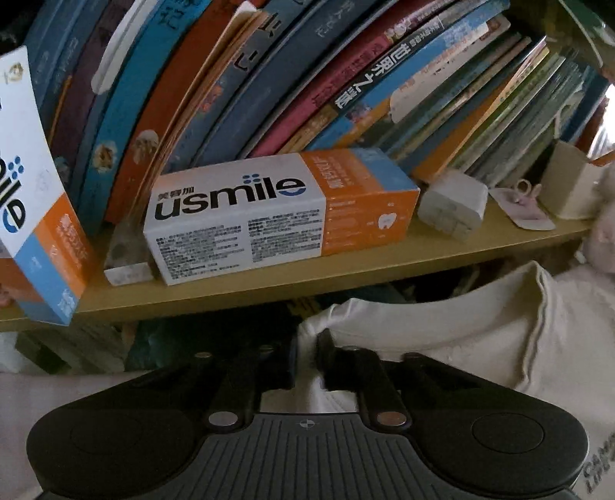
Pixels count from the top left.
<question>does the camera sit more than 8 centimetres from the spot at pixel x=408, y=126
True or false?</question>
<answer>True</answer>
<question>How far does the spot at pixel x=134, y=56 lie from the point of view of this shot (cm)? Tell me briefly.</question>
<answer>The spot at pixel x=134, y=56 sits 10 centimetres from the camera.</answer>
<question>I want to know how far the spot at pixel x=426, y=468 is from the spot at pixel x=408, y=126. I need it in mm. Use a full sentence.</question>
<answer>The 3D distance between the spot at pixel x=426, y=468 and the spot at pixel x=408, y=126 comes to 215 millimetres.</answer>
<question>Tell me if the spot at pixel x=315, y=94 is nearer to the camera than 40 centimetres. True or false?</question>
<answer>True</answer>
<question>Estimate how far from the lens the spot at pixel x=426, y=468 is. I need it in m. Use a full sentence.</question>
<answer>The spot at pixel x=426, y=468 lies at roughly 0.04 metres from the camera.</answer>
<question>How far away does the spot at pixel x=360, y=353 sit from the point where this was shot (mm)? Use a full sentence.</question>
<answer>The z-distance from the camera to the spot at pixel x=360, y=353 is 98 millimetres.</answer>
